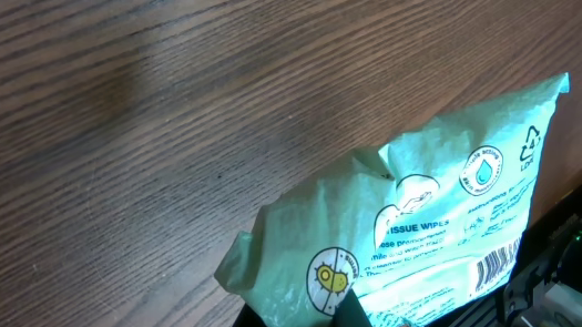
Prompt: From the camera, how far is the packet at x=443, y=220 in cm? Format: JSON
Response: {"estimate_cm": 9.4}

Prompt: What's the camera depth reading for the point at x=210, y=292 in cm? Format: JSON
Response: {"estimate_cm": 21.7}

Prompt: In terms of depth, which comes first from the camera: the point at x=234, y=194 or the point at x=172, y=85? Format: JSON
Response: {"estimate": "point at x=172, y=85"}

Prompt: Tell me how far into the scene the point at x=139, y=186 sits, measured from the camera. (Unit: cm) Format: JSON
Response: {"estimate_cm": 17.8}

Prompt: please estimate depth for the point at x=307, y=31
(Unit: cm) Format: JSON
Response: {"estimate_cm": 19.0}

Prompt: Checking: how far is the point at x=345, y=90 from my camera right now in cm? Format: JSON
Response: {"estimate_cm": 21.3}

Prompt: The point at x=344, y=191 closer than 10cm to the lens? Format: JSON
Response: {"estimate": true}

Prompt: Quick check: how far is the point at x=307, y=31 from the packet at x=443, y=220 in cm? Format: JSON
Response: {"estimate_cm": 13.2}

